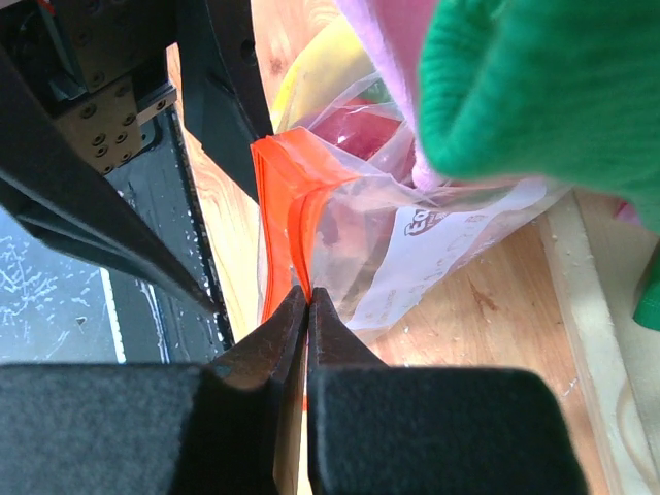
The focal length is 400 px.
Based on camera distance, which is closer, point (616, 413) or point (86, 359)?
point (616, 413)

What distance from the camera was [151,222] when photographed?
15.69 inches

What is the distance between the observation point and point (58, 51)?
124mm

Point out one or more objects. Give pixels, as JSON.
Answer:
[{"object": "zip-top bag", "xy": [433, 236]}]

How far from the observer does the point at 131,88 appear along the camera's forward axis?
15.1cm

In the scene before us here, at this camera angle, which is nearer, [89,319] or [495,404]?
[495,404]

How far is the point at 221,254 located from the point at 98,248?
0.647 feet

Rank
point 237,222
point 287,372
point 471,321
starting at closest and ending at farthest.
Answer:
1. point 287,372
2. point 471,321
3. point 237,222

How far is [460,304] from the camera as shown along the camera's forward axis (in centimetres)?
27.5

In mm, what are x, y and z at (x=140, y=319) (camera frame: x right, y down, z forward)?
(-182, 72, 389)

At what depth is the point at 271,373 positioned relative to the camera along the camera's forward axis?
0.073m

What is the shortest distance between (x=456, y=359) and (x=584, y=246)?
0.368 ft

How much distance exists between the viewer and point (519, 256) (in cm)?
26.2

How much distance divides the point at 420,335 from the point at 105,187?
22.4 centimetres

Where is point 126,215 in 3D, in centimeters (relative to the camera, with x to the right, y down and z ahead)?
(-6.6, -1.0, 13.1)

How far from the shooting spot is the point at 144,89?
0.570ft

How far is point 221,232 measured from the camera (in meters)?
0.364

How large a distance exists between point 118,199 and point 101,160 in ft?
0.170
